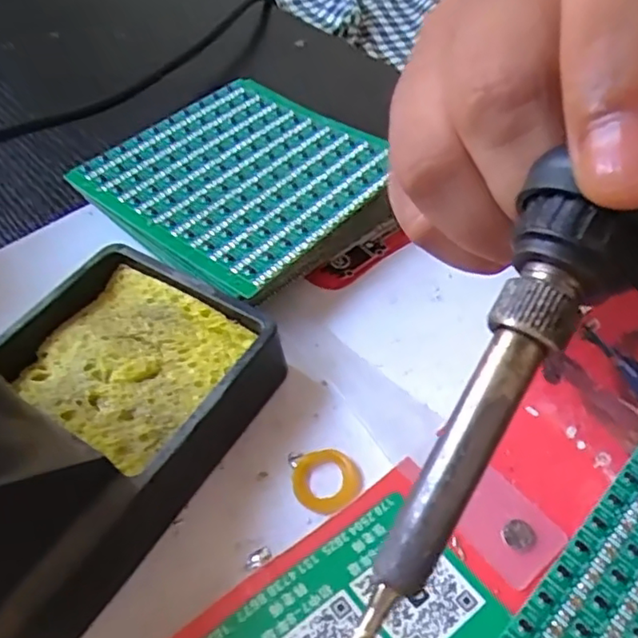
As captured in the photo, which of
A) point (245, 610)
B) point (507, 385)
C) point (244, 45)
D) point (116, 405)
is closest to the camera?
point (507, 385)

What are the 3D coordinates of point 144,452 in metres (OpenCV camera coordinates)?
(-0.048, 0.036, 0.168)

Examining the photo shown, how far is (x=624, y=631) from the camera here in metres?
0.14

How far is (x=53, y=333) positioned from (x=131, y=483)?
0.213ft

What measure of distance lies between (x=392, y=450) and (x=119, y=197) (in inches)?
5.40

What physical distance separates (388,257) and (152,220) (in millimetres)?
87

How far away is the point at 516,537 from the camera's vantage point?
0.527ft

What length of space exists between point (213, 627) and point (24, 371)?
3.77 inches

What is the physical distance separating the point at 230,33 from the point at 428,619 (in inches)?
11.88

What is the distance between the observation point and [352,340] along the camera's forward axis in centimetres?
20.8

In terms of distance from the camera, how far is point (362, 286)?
22.5cm

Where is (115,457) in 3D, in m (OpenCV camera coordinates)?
(-0.055, 0.038, 0.168)

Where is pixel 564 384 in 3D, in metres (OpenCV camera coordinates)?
(0.074, 0.020, 0.186)

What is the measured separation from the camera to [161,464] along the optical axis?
15.7 cm

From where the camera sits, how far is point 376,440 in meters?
0.18

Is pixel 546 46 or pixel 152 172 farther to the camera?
pixel 152 172

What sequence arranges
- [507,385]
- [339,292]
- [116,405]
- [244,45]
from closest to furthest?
1. [507,385]
2. [116,405]
3. [339,292]
4. [244,45]

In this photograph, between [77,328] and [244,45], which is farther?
[244,45]

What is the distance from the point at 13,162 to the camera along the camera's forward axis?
0.28m

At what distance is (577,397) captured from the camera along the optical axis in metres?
0.18

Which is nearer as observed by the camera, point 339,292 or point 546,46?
point 546,46

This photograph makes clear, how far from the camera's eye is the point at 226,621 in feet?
0.48

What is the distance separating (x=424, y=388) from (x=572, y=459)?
0.153ft
